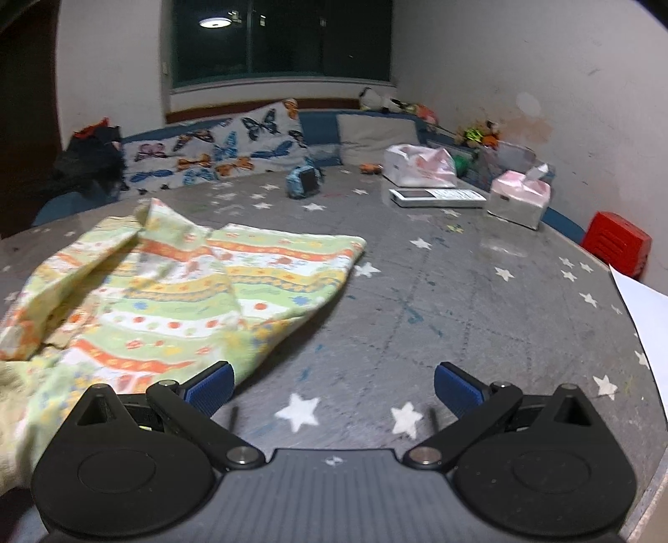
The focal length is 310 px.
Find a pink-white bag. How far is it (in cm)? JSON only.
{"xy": [419, 165], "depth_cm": 48.2}
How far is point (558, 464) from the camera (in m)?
0.043
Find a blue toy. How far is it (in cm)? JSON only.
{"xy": [302, 181], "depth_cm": 42.7}
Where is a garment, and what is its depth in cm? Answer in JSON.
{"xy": [175, 292], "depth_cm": 24.8}
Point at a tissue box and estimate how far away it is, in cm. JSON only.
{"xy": [520, 198], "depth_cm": 38.2}
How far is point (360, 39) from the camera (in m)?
2.262
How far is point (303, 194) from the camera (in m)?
0.434
